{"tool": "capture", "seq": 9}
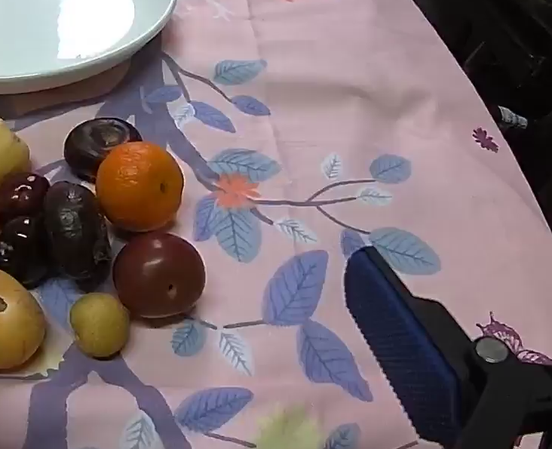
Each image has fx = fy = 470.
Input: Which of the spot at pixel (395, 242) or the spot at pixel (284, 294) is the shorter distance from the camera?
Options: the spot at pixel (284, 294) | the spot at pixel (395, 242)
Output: the spot at pixel (284, 294)
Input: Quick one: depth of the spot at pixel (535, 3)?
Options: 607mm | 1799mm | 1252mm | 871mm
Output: 871mm
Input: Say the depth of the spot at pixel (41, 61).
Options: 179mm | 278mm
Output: 278mm
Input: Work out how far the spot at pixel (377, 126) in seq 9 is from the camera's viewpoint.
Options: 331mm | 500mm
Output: 331mm
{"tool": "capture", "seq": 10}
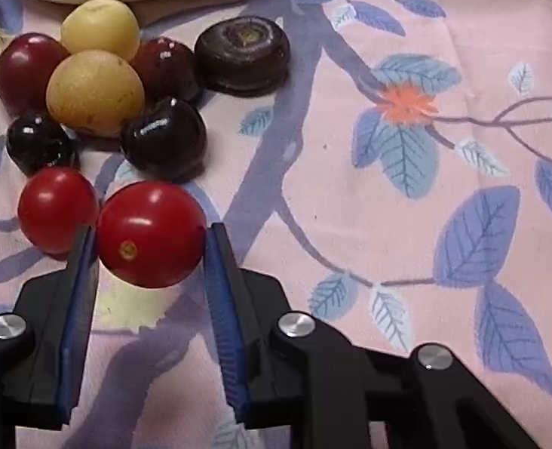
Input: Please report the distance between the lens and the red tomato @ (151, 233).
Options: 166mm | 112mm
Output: 112mm
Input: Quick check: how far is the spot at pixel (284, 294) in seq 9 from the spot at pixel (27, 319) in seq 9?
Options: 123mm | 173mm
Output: 123mm
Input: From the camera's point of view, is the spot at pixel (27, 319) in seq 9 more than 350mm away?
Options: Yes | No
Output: No
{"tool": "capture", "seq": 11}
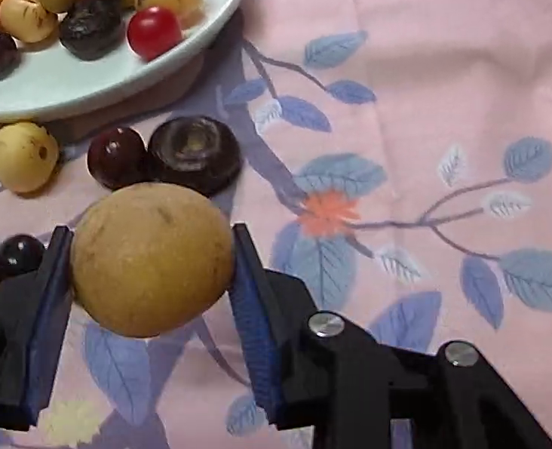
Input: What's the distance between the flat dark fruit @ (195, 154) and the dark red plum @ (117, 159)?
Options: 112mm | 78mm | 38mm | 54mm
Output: 38mm
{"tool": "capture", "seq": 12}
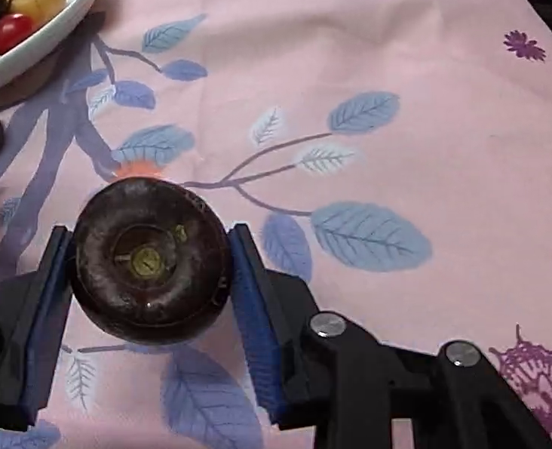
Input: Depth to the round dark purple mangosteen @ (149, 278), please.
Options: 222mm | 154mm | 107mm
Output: 107mm
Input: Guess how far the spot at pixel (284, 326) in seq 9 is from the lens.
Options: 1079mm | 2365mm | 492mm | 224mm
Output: 224mm
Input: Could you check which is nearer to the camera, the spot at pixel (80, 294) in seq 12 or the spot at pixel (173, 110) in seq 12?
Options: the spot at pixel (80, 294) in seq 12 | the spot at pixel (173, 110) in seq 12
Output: the spot at pixel (80, 294) in seq 12
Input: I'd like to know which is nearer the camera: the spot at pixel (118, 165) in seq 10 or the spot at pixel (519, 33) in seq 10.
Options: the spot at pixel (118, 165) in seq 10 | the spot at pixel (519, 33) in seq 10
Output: the spot at pixel (118, 165) in seq 10
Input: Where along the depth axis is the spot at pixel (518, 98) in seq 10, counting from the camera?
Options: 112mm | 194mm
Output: 194mm
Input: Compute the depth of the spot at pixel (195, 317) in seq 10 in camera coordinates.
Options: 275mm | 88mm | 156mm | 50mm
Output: 156mm
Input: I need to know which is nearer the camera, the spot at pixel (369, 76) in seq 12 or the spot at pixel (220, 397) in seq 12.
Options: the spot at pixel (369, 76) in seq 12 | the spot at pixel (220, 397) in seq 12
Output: the spot at pixel (220, 397) in seq 12
